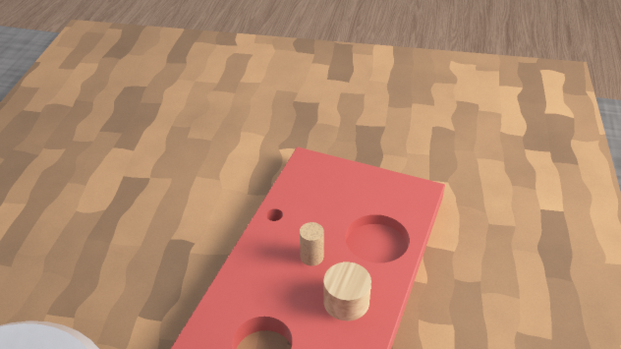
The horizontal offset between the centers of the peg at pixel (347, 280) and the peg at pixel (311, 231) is 3.1 centimeters.
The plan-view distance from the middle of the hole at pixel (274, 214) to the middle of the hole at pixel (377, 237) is 5.5 centimeters.
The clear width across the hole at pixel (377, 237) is 3.2 centimeters.
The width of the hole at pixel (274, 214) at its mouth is 0.9 centimeters.
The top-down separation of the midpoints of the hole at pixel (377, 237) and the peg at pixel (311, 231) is 3.5 centimeters.
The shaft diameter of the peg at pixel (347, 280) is 2.1 centimeters.
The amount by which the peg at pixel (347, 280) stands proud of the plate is 1.6 centimeters.
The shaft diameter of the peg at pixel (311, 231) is 1.1 centimeters.
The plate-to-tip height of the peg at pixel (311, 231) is 1.9 centimeters.
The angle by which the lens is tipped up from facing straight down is 47 degrees.
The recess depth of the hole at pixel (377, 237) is 0.7 centimeters.
